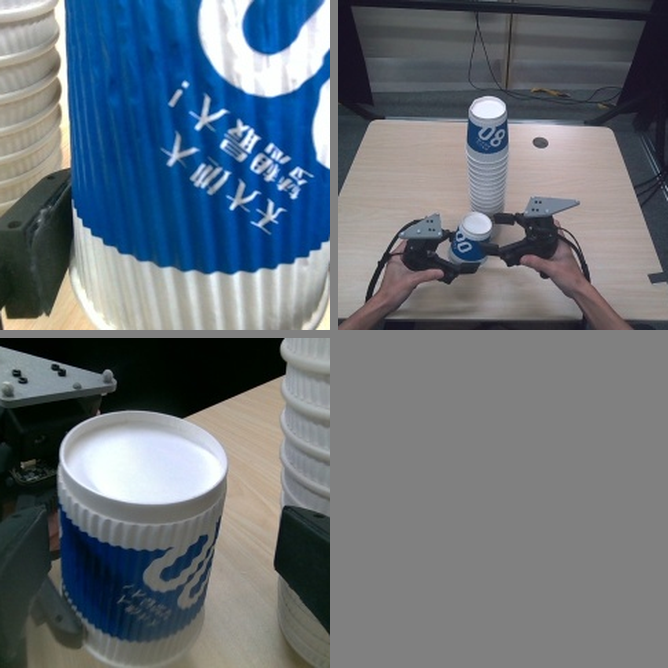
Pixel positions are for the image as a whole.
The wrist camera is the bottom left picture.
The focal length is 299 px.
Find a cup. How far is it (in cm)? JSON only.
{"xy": [143, 538], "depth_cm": 9.5}
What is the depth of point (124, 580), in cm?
10.5
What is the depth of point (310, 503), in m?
0.122
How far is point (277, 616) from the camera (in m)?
0.215
